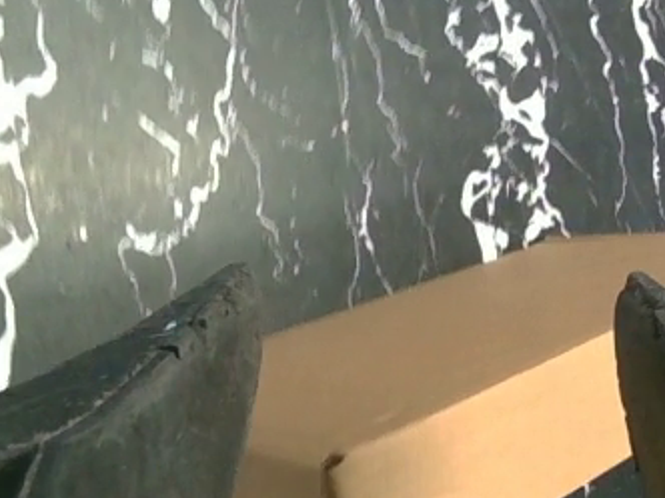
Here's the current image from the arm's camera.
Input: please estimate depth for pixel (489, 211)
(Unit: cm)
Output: Roughly 37.1 cm
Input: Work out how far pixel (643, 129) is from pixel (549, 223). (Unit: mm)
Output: Roughly 89 mm
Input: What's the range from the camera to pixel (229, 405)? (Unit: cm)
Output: Roughly 13.2 cm
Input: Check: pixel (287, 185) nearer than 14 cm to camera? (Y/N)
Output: N
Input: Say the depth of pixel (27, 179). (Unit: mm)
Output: Roughly 278 mm
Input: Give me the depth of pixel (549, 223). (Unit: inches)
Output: Roughly 15.3 in
